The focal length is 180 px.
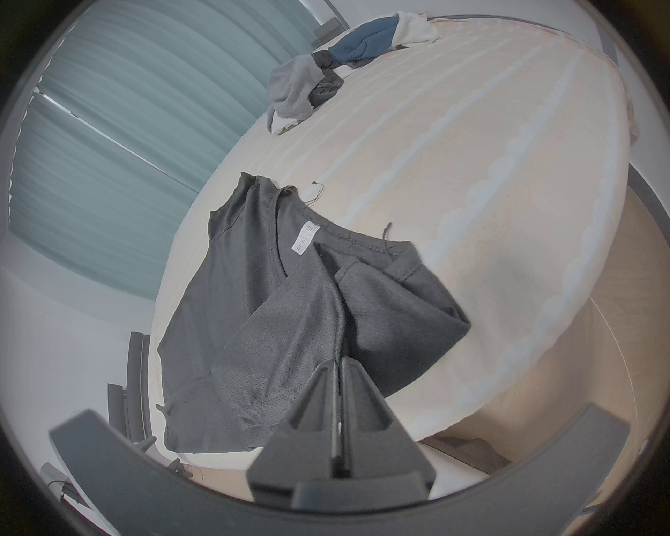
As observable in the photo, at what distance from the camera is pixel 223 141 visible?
1.071 meters

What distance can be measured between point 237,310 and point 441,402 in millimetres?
209

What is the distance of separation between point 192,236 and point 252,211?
51.8cm

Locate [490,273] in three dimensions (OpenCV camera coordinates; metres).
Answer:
(0.084, 0.003, 0.079)

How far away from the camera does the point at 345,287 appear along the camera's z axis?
0.111 metres

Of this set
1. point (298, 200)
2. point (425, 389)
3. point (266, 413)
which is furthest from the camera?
point (298, 200)

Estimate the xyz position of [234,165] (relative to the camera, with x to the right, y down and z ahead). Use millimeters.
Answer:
(-386, -397, 584)

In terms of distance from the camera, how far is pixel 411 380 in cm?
8.4

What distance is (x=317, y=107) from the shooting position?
0.321 m

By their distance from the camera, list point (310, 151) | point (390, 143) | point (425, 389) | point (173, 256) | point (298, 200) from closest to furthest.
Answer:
1. point (425, 389)
2. point (390, 143)
3. point (298, 200)
4. point (310, 151)
5. point (173, 256)

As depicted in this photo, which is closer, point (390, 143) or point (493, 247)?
point (493, 247)

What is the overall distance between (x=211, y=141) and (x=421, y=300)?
1680mm

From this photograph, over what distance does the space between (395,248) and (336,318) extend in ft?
0.187

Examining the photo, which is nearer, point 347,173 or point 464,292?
point 464,292

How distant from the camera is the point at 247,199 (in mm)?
259

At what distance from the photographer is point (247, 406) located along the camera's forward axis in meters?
0.117

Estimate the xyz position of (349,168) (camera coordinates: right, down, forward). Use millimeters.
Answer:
(15, -106, 176)

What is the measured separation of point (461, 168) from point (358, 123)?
16.8 cm

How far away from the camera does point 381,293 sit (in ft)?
0.326

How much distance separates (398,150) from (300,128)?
0.894ft

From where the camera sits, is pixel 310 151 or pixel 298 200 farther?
pixel 310 151

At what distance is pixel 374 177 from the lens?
0.151 meters

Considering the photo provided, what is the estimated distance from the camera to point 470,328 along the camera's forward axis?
77 mm
